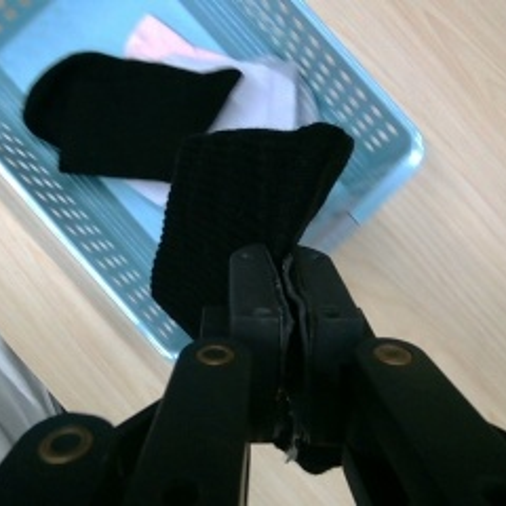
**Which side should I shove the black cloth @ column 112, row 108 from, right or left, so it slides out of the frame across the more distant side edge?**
left

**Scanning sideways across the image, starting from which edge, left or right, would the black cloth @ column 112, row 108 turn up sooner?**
left

